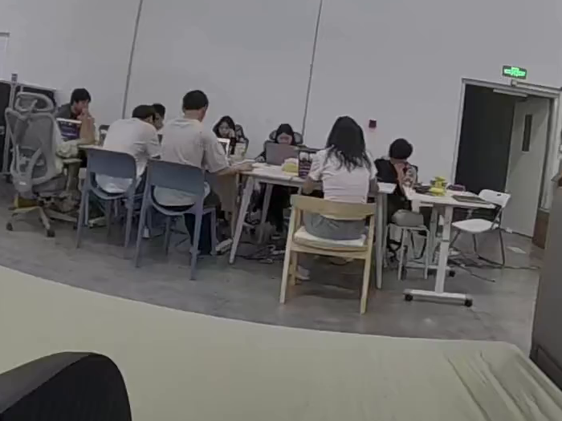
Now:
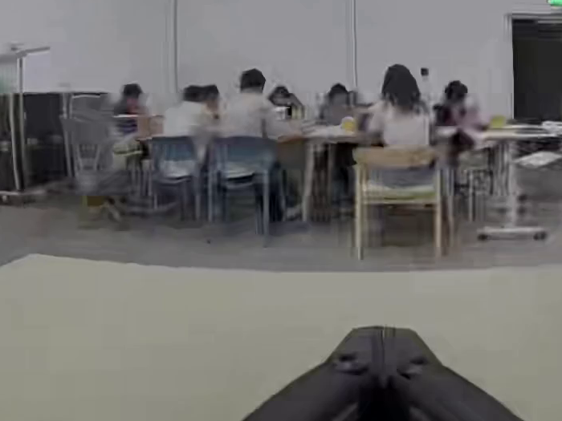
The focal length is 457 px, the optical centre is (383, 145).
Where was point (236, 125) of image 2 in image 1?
[177, 151]
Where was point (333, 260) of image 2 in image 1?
[256, 304]
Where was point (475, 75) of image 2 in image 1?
[422, 136]
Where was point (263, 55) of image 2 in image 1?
[213, 80]
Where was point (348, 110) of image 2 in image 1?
[291, 152]
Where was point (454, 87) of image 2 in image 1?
[400, 145]
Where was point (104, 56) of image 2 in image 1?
[60, 52]
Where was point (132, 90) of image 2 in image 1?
[80, 95]
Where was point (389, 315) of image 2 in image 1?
[306, 374]
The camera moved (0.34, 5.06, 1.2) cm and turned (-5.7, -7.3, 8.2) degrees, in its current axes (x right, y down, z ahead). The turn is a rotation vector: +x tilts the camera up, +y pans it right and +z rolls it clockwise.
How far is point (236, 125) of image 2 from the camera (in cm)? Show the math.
In image 1: (177, 151)
Lens distortion: too large to triangulate
Depth ≈ 317.2 cm
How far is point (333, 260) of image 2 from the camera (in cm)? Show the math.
In image 1: (256, 304)
Lens distortion: too large to triangulate
Depth ≈ 289.1 cm
